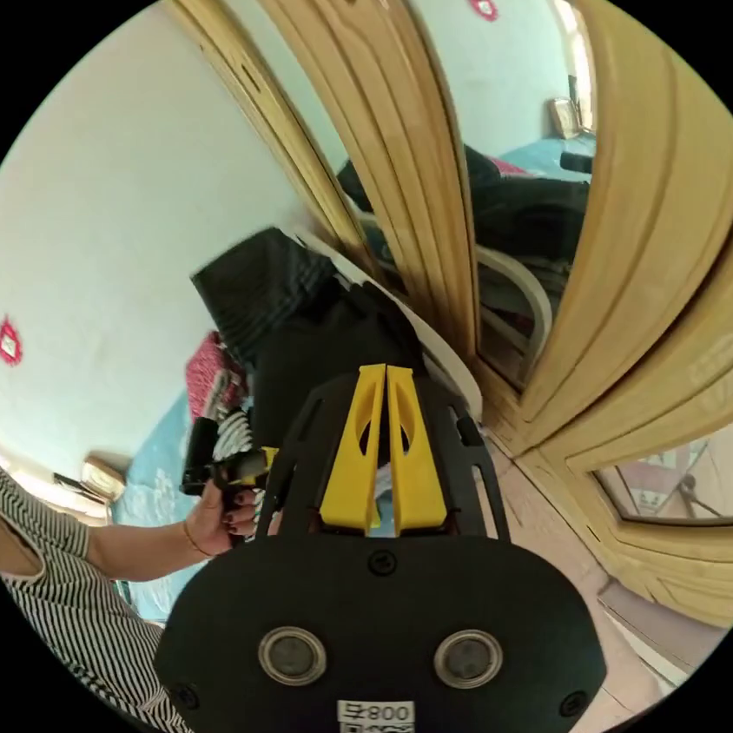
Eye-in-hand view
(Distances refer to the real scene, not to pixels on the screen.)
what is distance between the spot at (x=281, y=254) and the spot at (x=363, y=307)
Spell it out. Eighteen inches.
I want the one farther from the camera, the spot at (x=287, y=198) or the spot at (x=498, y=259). The spot at (x=287, y=198).
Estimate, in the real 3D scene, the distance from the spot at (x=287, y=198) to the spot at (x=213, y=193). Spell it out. Thirteen inches.
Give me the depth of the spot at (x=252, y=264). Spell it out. Twenty-nine inches.
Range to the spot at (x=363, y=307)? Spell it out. Nineteen inches.
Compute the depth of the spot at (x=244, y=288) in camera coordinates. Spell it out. Twenty-seven inches.
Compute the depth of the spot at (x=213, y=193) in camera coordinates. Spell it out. Thirty-one inches.
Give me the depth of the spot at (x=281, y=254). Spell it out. Twenty-nine inches.
